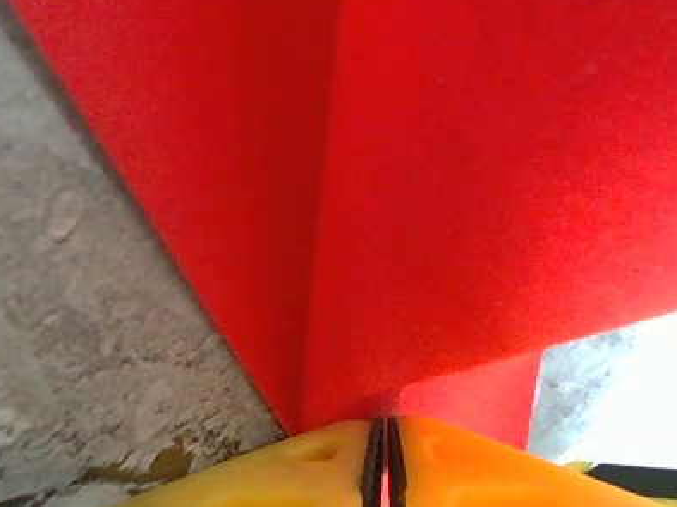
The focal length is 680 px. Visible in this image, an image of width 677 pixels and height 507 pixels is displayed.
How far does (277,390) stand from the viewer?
0.079 metres

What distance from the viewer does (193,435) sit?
0.074m

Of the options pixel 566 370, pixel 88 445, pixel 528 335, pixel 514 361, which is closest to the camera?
pixel 88 445

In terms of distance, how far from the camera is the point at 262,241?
2.61 inches

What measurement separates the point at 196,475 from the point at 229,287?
0.90 inches

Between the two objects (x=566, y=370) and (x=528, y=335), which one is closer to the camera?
(x=528, y=335)

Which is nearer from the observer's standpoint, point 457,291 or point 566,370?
point 457,291

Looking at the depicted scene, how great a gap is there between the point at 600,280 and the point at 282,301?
0.126 ft

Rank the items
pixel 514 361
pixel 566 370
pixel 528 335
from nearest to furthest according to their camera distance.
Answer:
pixel 528 335 < pixel 514 361 < pixel 566 370

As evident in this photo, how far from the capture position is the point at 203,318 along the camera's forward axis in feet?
0.222

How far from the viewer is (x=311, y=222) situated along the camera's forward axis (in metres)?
0.070

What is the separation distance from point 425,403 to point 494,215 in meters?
0.034

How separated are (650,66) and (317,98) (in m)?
0.036

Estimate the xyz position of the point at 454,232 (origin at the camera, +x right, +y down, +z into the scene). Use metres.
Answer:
(0.013, -0.002, 0.076)

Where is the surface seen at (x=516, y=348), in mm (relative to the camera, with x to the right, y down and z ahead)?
(23, 12, 86)

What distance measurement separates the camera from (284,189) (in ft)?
0.214

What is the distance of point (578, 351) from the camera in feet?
0.521

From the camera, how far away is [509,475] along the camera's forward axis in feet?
0.239

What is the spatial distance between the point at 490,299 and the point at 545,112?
2.4cm

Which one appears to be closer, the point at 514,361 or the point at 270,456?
the point at 270,456

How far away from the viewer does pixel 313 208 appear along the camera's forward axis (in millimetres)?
69

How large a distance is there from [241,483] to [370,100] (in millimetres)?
42

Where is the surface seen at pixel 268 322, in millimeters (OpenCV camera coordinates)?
(-7, 7, 73)
